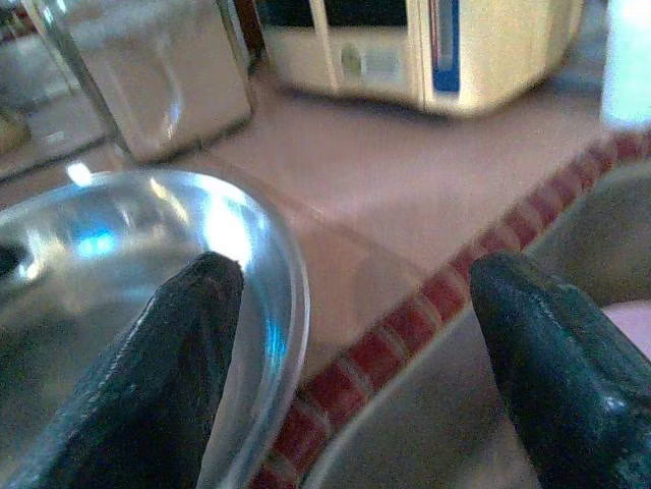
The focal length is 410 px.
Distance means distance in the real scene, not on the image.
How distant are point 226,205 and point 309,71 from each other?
197 millimetres

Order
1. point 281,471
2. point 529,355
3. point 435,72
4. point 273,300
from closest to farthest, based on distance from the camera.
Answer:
point 529,355 < point 281,471 < point 273,300 < point 435,72

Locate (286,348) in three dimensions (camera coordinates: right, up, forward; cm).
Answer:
(-1.1, -3.2, 11.6)

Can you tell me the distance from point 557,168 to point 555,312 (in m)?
0.173

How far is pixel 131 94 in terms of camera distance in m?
0.283

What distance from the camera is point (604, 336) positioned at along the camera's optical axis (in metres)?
0.062

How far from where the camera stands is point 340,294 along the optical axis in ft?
0.565

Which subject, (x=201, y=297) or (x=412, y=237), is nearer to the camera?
(x=201, y=297)

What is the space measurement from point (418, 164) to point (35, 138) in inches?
18.54

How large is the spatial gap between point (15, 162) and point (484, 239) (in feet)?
1.529

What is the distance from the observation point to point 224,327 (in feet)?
0.281

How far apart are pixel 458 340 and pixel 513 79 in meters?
0.160

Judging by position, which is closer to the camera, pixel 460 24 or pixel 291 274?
pixel 291 274

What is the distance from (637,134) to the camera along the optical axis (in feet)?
0.727

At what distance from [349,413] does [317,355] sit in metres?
0.023

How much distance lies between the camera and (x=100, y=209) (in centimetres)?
18.8

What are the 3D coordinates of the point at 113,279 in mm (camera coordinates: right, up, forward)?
(-101, -20, 196)

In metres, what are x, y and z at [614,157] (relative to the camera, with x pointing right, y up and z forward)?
(0.156, 0.043, 0.217)

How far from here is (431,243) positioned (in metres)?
0.186

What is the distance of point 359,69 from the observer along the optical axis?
0.280 meters

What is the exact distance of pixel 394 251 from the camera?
0.615 ft

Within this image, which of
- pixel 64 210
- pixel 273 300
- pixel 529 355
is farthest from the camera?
pixel 64 210
